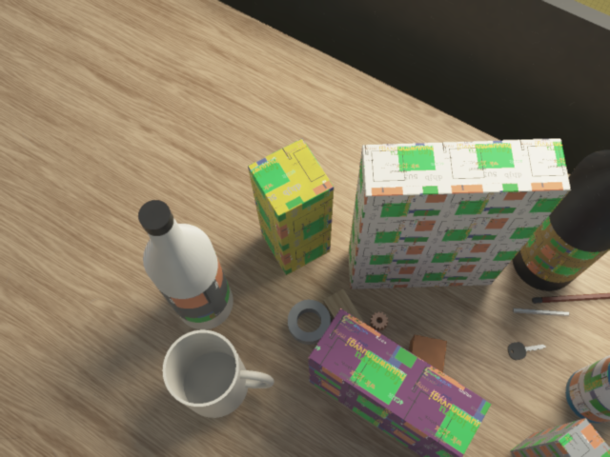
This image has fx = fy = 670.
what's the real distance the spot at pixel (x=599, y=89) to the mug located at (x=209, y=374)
Roughly 0.645 m.
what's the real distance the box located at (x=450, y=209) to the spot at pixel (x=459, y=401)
Roughly 0.198 m.
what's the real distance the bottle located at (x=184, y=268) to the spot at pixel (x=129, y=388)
Roughly 0.254 m.
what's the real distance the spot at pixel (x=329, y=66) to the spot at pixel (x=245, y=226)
Roughly 0.292 m.
